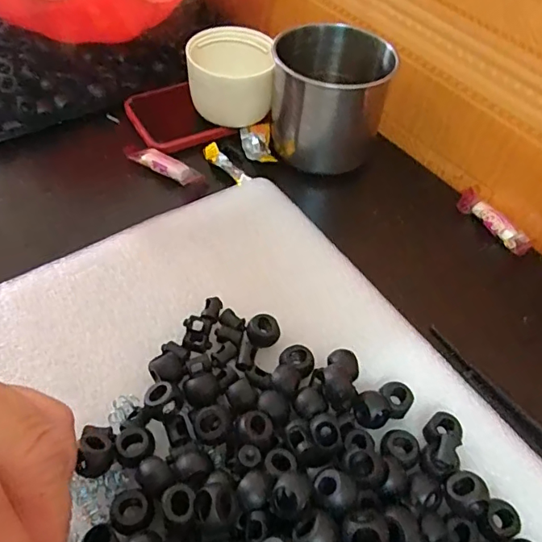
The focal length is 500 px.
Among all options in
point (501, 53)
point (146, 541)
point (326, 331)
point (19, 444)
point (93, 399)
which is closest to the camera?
point (19, 444)

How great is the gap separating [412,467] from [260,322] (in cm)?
10.2

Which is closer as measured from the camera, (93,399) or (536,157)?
(93,399)

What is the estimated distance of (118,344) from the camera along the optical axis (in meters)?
0.27

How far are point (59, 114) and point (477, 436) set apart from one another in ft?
1.17

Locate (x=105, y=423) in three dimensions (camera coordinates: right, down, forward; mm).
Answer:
(-77, 71, 230)

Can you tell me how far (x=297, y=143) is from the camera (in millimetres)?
359

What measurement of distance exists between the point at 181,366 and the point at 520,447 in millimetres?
173

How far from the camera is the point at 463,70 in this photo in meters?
0.33

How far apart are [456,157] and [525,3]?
110 millimetres

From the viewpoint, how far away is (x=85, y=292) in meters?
0.28

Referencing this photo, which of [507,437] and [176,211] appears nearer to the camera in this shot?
[507,437]

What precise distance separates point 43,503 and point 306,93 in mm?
282

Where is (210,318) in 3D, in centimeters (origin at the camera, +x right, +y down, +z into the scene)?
(-3.2, 2.6, 26.8)

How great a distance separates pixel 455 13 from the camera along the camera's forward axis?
32.4cm

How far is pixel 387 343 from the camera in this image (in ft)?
0.90

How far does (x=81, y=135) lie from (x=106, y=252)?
0.13 m

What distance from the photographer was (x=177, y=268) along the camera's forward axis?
29.9 cm

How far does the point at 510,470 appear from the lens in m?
0.24

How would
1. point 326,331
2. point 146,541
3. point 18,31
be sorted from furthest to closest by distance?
1. point 18,31
2. point 326,331
3. point 146,541

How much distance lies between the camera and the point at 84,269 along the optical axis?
292 millimetres

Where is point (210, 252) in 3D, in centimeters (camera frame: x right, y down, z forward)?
(-3.7, -1.1, 30.8)

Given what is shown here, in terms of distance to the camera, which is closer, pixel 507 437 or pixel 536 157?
pixel 507 437
